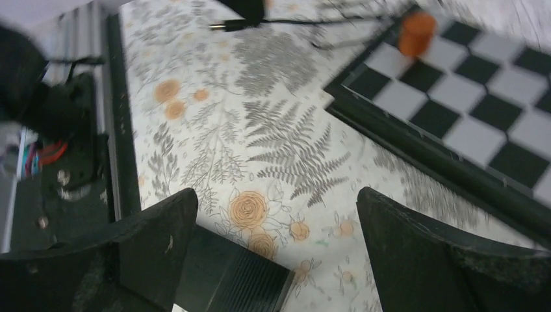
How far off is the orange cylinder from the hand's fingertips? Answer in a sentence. From the fingertips, the distance to the orange cylinder comes to 23 cm.
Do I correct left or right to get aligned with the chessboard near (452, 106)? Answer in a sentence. With the gripper as reference, the chessboard sits to the right.
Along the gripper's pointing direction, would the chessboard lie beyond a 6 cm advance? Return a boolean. True
